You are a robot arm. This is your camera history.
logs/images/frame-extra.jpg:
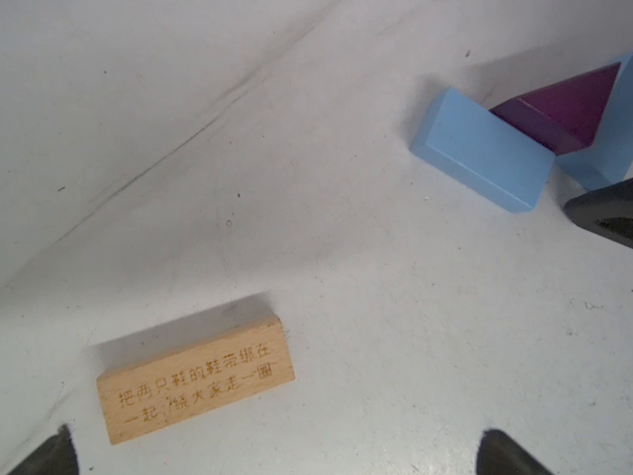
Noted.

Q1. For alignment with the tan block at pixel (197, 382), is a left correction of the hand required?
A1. Yes

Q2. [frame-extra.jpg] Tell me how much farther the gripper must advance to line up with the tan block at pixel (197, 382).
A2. Looks like 52 mm.

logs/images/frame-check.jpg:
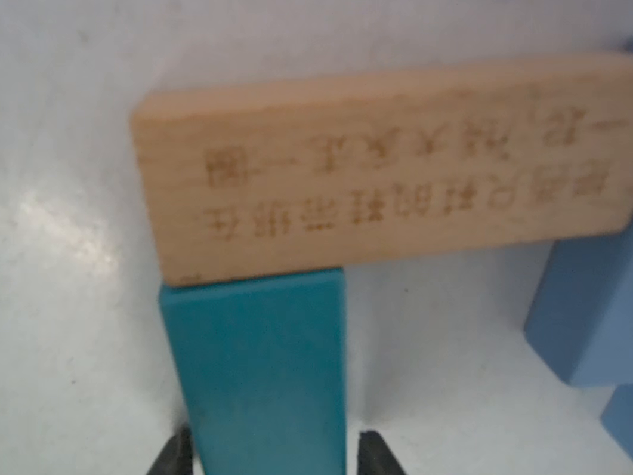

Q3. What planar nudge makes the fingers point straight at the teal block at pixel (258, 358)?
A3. 0 mm left and 38 mm up should do it.

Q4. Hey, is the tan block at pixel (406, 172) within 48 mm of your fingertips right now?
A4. No

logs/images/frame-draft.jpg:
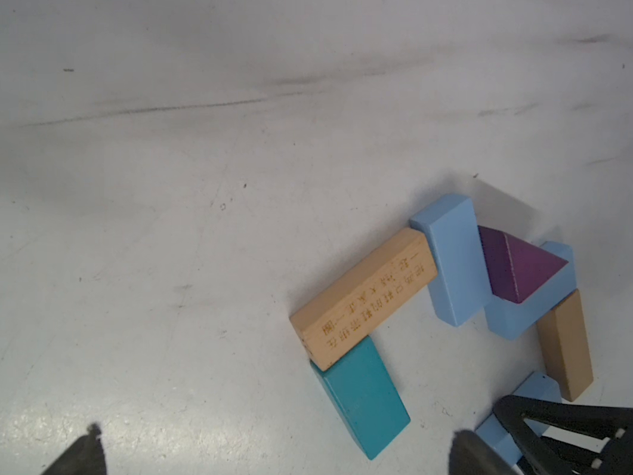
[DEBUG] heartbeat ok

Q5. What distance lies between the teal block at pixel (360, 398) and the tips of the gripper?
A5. 117 mm in a straight line.

